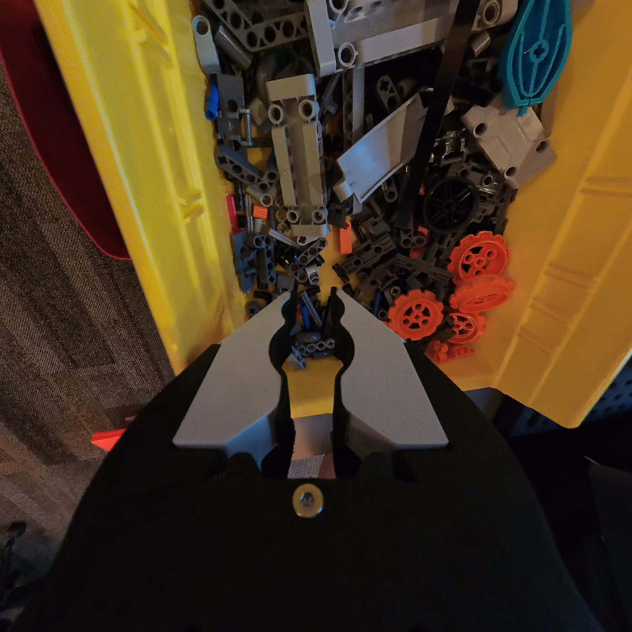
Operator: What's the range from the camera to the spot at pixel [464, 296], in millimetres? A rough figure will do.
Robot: Looks like 182 millimetres.
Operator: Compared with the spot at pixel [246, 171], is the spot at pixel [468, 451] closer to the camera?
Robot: Yes.
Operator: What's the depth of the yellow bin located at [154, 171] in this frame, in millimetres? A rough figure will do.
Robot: The camera is 77 millimetres from the yellow bin located at [154, 171].
